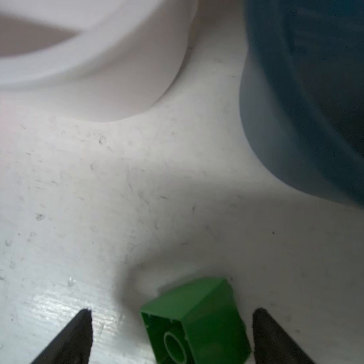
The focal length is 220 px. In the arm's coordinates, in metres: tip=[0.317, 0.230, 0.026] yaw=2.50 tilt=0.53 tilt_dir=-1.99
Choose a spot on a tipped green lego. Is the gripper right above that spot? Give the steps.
Tipped green lego: pixel (194, 334)
Spot straight below the gripper: (171, 319)
Gap right in the image ≈ 0.010 m
Gap up in the image ≈ 0.003 m
Image right, in the arm's axes = (cos(yaw), sin(yaw)) = (cos(2.50), sin(2.50)) = (-0.801, 0.598)
Image up, in the arm's axes = (-sin(yaw), cos(yaw)) = (-0.598, -0.801)
Move = gap right × image right + gap up × image up = 0.010 × (-0.801, 0.598) + 0.003 × (-0.598, -0.801) = (-0.010, 0.004) m
New position = tip + move = (0.317, 0.230) + (-0.010, 0.004) = (0.307, 0.234) m
Length of the move = √((-0.010)² + 0.004²) = 0.011 m
Lined up (within 0.02 m)? 0.011 < 0.02, so yes
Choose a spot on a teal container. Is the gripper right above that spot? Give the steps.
Teal container: pixel (336, 136)
Spot straight below the gripper: (171, 319)
Gap right in the image ≈ 0.039 m
Gap up in the image ≈ 0.058 m
Image right, in the arm's axes = (cos(yaw), sin(yaw)) = (cos(2.50), sin(2.50)) = (-0.801, 0.598)
Image up, in the arm's axes = (-sin(yaw), cos(yaw)) = (-0.598, -0.801)
Move = gap right × image right + gap up × image up = 0.039 × (-0.801, 0.598) + 0.058 × (-0.598, -0.801) = (-0.066, -0.023) m
New position = tip + move = (0.317, 0.230) + (-0.066, -0.023) = (0.251, 0.207) m
Length of the move = √((-0.066)² + (-0.023)²) = 0.070 m
Lined up (within 0.02 m)? 0.070 ≥ 0.02, so no
